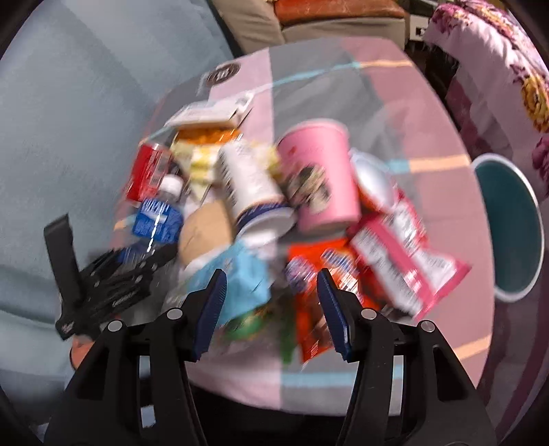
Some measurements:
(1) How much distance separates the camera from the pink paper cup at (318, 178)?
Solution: ~0.159 metres
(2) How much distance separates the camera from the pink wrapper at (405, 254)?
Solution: ~0.138 metres
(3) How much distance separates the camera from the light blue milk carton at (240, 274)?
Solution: ~0.150 metres
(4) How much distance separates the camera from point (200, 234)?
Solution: ~0.210 metres
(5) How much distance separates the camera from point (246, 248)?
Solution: ~0.176 metres
